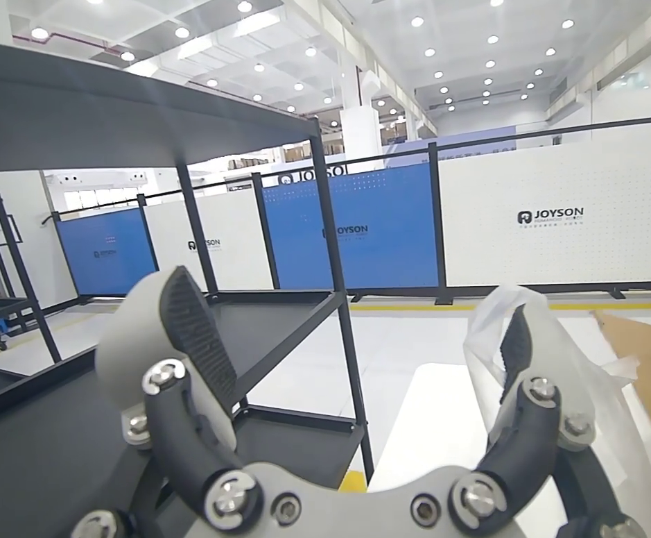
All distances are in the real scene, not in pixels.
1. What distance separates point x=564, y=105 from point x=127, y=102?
6.69 m
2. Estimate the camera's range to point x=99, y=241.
3.64 m
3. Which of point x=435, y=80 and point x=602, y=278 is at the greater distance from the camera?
point x=435, y=80
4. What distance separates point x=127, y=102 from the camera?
0.33 m
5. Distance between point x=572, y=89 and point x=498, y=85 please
1.18 m
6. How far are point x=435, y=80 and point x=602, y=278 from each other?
4.84 m
